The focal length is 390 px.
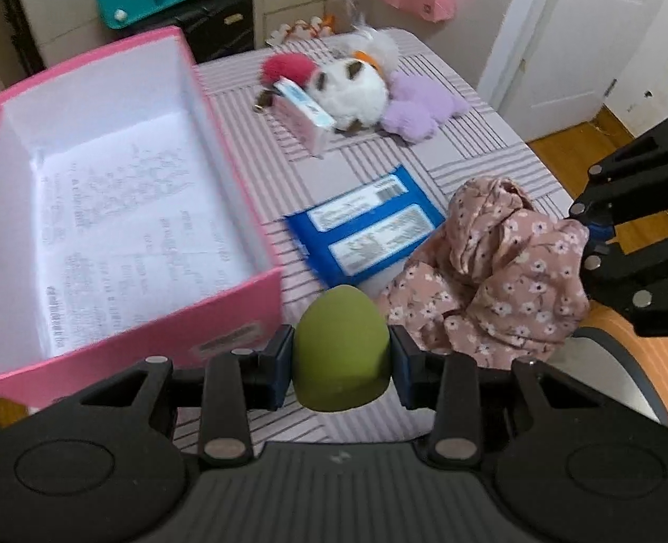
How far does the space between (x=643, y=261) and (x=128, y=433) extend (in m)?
0.159

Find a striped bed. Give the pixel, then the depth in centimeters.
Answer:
(487, 128), 43.4 centimeters

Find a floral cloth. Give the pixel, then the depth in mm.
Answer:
[493, 265], 141 mm

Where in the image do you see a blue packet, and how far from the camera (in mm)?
(369,228), 331 mm

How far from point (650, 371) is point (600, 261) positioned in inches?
22.85

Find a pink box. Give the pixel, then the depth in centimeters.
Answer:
[239,324], 23.7 centimeters

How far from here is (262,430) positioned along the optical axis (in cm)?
26.6

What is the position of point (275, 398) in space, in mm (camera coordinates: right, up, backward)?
(-18, -38, -114)

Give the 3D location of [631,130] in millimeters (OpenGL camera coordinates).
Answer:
(1379, 619, -1344)

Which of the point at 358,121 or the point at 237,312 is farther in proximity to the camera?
the point at 358,121

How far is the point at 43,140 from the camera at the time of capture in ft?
1.057

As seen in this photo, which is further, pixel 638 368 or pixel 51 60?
pixel 51 60

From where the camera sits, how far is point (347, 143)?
1.298 feet

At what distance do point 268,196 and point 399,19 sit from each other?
1018 millimetres

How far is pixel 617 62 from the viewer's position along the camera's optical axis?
1122 millimetres

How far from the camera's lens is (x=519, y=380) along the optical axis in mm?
86

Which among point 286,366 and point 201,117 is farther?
point 201,117

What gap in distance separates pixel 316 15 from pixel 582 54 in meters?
0.954

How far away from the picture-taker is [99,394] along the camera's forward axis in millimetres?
76

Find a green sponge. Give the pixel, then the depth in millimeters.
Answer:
(342, 347), 137 millimeters

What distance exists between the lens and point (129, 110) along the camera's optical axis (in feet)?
1.161

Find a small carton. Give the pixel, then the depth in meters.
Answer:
(305, 115), 0.353 meters

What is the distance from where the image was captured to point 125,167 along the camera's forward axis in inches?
13.79
